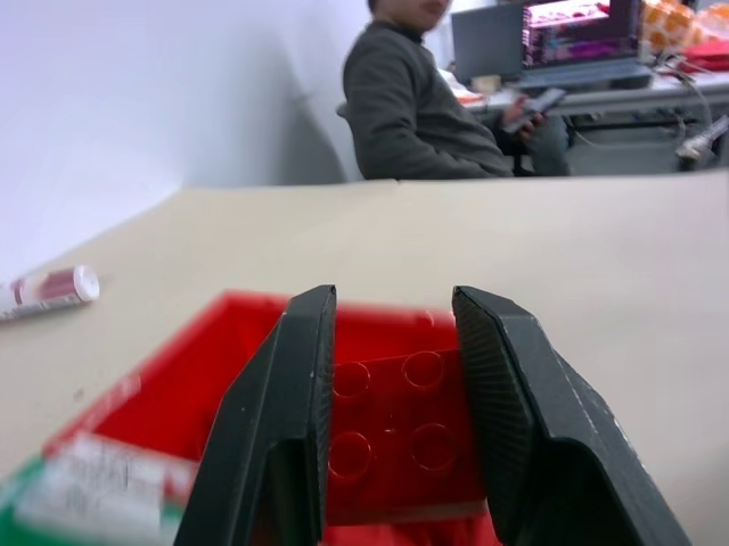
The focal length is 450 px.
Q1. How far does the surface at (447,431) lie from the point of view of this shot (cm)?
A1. 8

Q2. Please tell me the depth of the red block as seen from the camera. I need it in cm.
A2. 8

